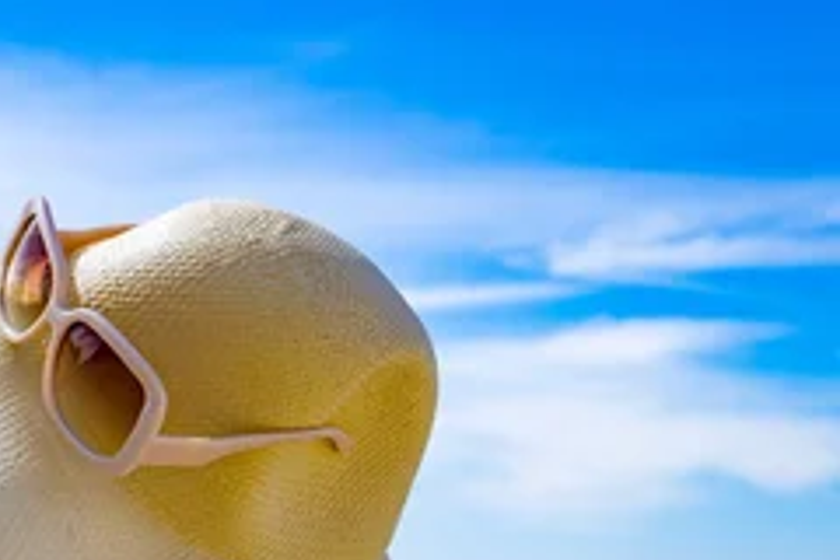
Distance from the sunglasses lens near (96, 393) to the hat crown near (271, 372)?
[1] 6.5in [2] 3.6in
2
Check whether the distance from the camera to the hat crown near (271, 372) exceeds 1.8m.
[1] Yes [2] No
2
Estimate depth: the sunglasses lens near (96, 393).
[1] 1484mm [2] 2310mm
1
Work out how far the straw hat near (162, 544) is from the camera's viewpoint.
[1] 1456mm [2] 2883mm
1
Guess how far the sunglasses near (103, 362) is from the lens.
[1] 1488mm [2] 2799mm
1
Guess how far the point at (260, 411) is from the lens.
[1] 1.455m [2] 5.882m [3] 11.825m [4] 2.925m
1
